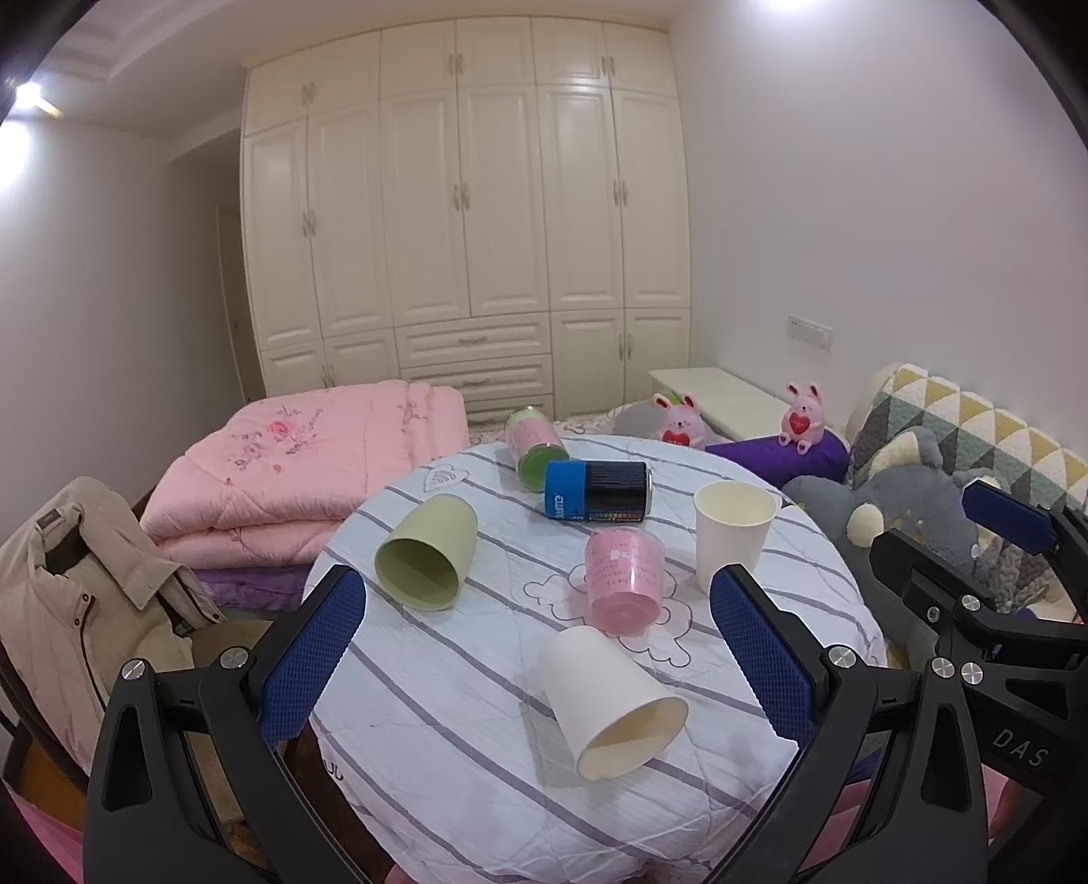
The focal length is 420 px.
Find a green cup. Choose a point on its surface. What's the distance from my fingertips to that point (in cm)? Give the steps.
Where the fingertips would meet: at (533, 557), depth ≈ 13.1 cm
Green cup: at (427, 562), depth ≈ 38.3 cm
Ahead = object depth − fingertip depth = 38.3 − 13.1 = 25.2 cm
Right of the fingertips ≈ -10.3 cm
Down from the fingertips ≈ 7.5 cm
Distance = √(ahead² + right² + down²) = √(25.2² + (-10.3)² + 7.5²) = 28.2 cm
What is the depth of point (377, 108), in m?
1.460
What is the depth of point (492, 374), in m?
2.121
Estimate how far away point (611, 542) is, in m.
0.321
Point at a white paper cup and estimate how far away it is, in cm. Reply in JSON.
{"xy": [609, 701], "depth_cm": 18.5}
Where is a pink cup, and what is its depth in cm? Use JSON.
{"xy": [624, 579], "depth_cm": 28.9}
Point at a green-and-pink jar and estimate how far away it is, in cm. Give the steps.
Pixel: (534, 449)
Opposite edges: (515, 458), (559, 436)
Span in pixels = √((559 − 515)² + (458 − 436)²) = 49 px
Real span ≈ 5.9 cm
Depth = focal length × real span / span in pixels = 420 × 5.9 / 49 = 50.6 cm
